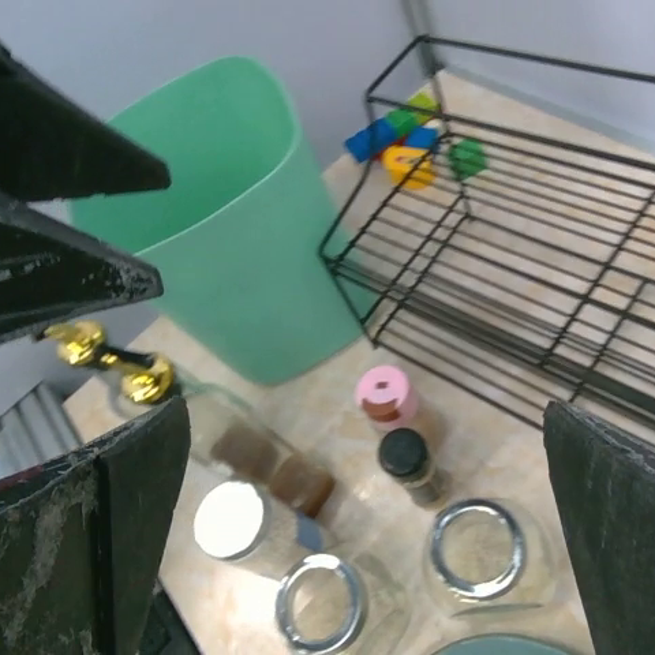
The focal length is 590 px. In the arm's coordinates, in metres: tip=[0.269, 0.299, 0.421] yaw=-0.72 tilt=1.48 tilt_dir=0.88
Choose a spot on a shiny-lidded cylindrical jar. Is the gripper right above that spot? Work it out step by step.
Shiny-lidded cylindrical jar: at (343, 603)
Going straight down, the gripper lands at: (514, 637)
Gap right in the picture: about -0.111 m
Gap up in the picture: about 0.013 m
Picture right, in the arm's axes = (cos(yaw), sin(yaw)) = (cos(-0.72), sin(-0.72)) = (0.752, -0.659)
Picture up, in the arm's axes = (-sin(yaw), cos(yaw)) = (0.659, 0.752)
Move = gap right * picture right + gap up * picture up = -0.111 * (0.752, -0.659) + 0.013 * (0.659, 0.752) = (-0.075, 0.083) m
New position = tip + move = (0.269, 0.299) + (-0.075, 0.083) = (0.194, 0.382) m
Distance to move = sqrt((-0.075)^2 + 0.083^2) = 0.112 m
Lined up (within 0.02 m)? 0.112 >= 0.02, so no
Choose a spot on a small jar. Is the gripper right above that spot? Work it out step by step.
Small jar: at (254, 532)
Going straight down, the gripper lands at: (514, 637)
Gap right in the picture: about -0.164 m
Gap up in the picture: about 0.054 m
Picture right, in the arm's axes = (cos(yaw), sin(yaw)) = (cos(-0.72), sin(-0.72)) = (0.752, -0.659)
Picture up, in the arm's axes = (-sin(yaw), cos(yaw)) = (0.659, 0.752)
Move = gap right * picture right + gap up * picture up = -0.164 * (0.752, -0.659) + 0.054 * (0.659, 0.752) = (-0.088, 0.149) m
New position = tip + move = (0.269, 0.299) + (-0.088, 0.149) = (0.181, 0.448) m
Distance to move = sqrt((-0.088)^2 + 0.149^2) = 0.173 m
Lined up (within 0.02 m)? 0.173 >= 0.02, so no
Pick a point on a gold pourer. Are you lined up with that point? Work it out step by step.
Gold pourer: at (145, 371)
Going straight down, the gripper lands at: (514, 637)
Gap right in the picture: about -0.192 m
Gap up in the picture: about 0.125 m
Picture right, in the arm's axes = (cos(yaw), sin(yaw)) = (cos(-0.72), sin(-0.72)) = (0.752, -0.659)
Picture up, in the arm's axes = (-sin(yaw), cos(yaw)) = (0.659, 0.752)
Move = gap right * picture right + gap up * picture up = -0.192 * (0.752, -0.659) + 0.125 * (0.659, 0.752) = (-0.062, 0.221) m
New position = tip + move = (0.269, 0.299) + (-0.062, 0.221) = (0.207, 0.520) m
Distance to move = sqrt((-0.062)^2 + 0.221^2) = 0.230 m
Lined up (within 0.02 m)? 0.230 >= 0.02, so no
